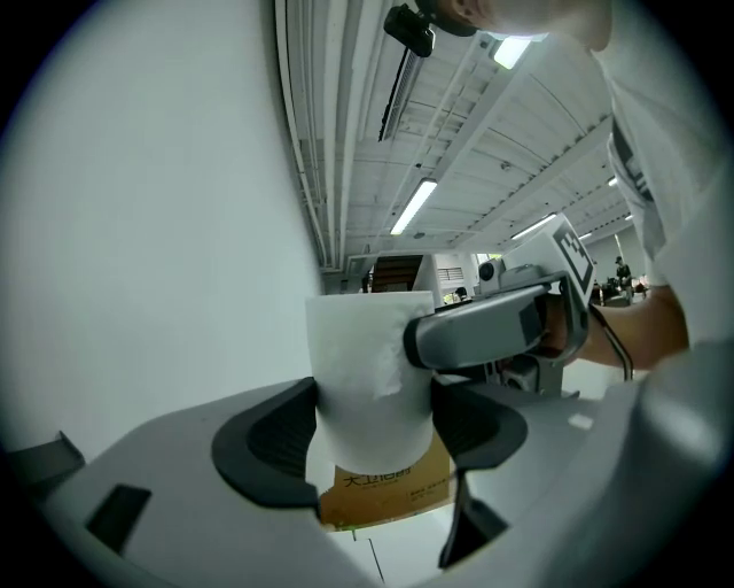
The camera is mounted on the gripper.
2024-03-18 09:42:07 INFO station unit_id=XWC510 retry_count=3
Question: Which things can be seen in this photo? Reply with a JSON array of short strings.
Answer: ["gripper jaws", "white cylindrical object", "second grey gripper device", "black-and-white marker", "cardboard-coloured item with printed characters", "person", "ceiling lights", "ceiling pipes", "wall"]

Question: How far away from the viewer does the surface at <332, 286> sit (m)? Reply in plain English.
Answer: The camera's distance to the surface at <332, 286> comes out to 4.62 m.

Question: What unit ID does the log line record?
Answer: The unit ID in the log line is XWC510.

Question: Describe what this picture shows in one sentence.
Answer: A fisheye view from a gripper shows its jaws around a white cylindrical object, with a person holding another gripper device beside it in a room with pipes and lights on the ceiling.

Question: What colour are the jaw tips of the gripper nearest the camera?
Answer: The jaw tips are black.

